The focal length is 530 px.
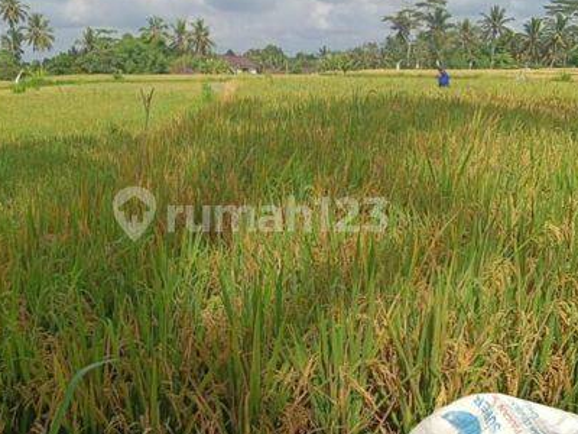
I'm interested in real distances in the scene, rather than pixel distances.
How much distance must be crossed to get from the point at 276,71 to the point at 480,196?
241ft

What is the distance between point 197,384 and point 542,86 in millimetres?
14339

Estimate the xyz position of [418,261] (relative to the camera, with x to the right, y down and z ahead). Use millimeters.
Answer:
(375, 129, 1573)

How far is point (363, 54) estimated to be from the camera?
70570 millimetres

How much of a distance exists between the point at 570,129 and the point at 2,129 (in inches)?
284

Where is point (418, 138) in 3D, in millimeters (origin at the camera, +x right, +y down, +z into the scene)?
(831, -512, 3480)

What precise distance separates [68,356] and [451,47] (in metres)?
69.6

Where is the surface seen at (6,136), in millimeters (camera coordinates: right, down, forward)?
(-3658, -1039, 6536)

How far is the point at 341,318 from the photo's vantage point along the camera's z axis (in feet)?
4.01

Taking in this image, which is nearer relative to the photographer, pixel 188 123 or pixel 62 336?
pixel 62 336

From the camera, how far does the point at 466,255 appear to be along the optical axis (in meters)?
1.55

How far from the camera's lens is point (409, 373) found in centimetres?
114

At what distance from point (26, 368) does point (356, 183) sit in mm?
1686

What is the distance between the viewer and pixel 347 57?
69.7 meters

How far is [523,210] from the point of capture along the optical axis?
1.96 metres

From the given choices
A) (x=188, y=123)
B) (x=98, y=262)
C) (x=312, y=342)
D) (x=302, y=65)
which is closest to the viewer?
(x=312, y=342)

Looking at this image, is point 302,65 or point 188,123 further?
point 302,65

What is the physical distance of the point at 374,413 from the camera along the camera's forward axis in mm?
1136

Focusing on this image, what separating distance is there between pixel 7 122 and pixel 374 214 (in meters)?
8.46

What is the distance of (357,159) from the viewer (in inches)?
111

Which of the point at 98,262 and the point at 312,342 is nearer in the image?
the point at 312,342

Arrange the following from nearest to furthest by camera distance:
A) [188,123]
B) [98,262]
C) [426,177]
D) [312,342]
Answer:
[312,342], [98,262], [426,177], [188,123]

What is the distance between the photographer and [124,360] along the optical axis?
111 cm
